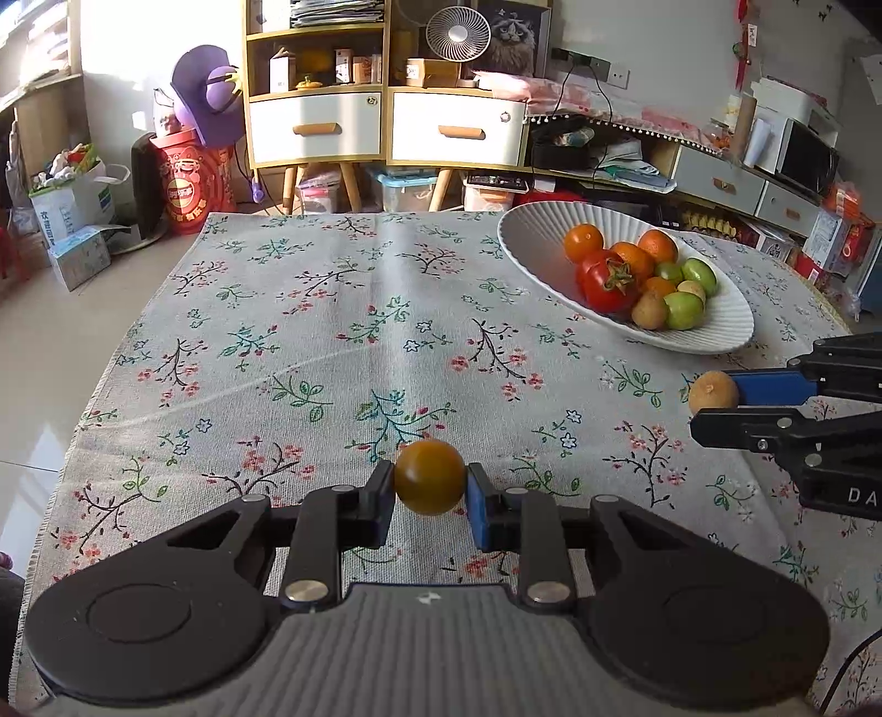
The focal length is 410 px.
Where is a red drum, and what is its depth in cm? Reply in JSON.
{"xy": [190, 187], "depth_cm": 97.4}
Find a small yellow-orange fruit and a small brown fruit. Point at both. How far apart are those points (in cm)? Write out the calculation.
Small yellow-orange fruit: at (429, 475), depth ≈ 13.9 cm
Small brown fruit: at (713, 391), depth ≈ 14.5 cm
Gap across the image ≈ 12.4 cm
Depth gap = 14.5 - 13.9 = 0.6 cm
Distance = √(gap across the image² + depth gap²) = √(12.4² + 0.6²) = 12.4 cm
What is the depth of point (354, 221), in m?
0.369
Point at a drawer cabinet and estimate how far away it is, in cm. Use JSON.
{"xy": [385, 126], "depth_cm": 92.3}
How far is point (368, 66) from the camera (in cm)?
89.0
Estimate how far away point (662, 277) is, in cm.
27.6
